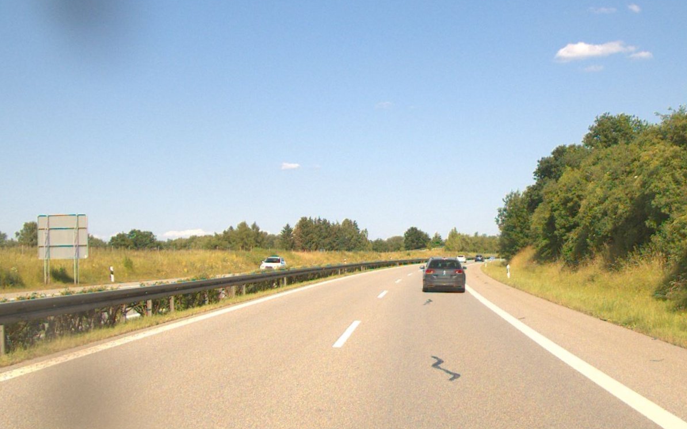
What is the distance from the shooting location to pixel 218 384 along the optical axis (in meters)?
11.0

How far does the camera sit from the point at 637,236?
40.8m

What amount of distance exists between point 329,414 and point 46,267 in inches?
2159

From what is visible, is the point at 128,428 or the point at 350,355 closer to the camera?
the point at 128,428

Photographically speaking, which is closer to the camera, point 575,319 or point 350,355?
point 350,355

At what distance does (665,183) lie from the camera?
3743 cm

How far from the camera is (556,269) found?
59.0 metres

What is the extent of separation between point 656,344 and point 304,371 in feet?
23.5

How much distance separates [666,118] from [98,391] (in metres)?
41.2

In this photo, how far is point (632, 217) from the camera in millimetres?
41535

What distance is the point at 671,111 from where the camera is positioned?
45.2 m

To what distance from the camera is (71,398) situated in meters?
9.94

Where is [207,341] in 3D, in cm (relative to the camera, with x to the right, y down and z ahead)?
(-235, 211, 1635)

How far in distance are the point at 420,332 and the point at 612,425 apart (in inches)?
395

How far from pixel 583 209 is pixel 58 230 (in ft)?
102

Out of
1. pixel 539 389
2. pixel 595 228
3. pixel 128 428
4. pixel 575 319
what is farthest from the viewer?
pixel 595 228

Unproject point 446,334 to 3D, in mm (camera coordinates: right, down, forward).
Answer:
(1995, 2233, 17966)

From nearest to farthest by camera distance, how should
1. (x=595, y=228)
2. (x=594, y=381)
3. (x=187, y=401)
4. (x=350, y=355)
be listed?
(x=187, y=401) < (x=594, y=381) < (x=350, y=355) < (x=595, y=228)

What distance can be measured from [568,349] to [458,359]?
2450 mm

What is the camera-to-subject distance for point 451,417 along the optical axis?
884cm

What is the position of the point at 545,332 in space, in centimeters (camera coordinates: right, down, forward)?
(408, 228, 1850)

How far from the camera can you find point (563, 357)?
1393 cm

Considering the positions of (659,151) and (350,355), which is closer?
(350,355)
